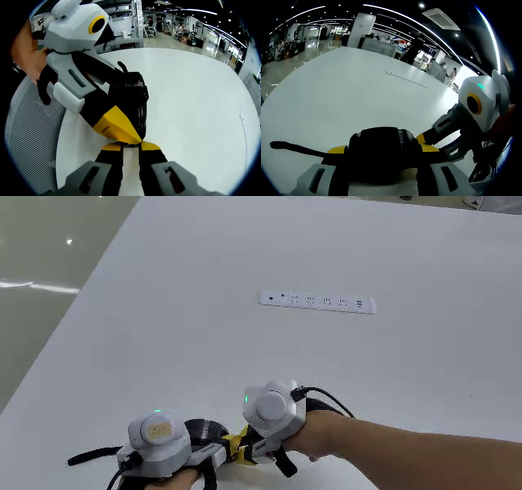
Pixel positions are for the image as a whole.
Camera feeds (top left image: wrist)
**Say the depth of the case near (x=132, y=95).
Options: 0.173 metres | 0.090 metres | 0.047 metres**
0.090 metres

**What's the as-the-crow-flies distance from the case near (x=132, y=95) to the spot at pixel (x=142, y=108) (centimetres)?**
1.7 centimetres

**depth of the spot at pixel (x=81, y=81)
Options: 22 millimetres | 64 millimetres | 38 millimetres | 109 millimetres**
64 millimetres

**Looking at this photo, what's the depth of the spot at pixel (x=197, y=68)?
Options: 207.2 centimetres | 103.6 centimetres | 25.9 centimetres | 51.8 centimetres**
25.9 centimetres

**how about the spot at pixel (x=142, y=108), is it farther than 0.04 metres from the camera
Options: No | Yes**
Yes

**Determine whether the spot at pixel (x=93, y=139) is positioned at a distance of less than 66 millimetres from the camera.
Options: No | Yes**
No

